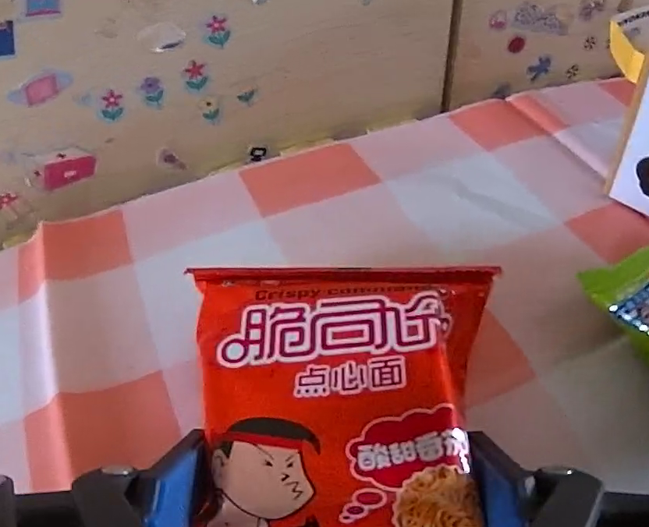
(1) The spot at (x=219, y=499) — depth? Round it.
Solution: 5 inches
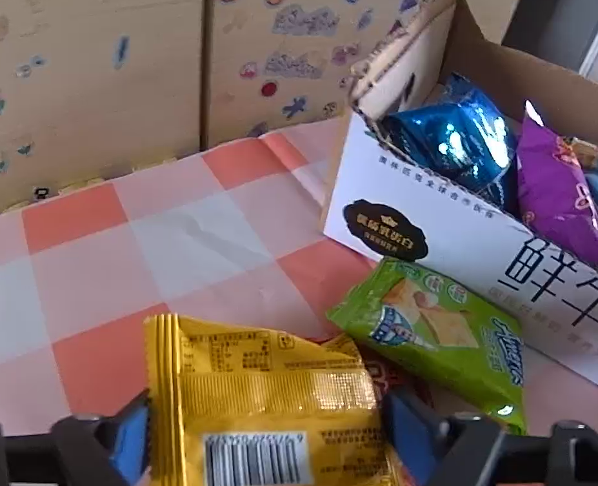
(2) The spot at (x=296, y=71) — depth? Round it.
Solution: 11 inches
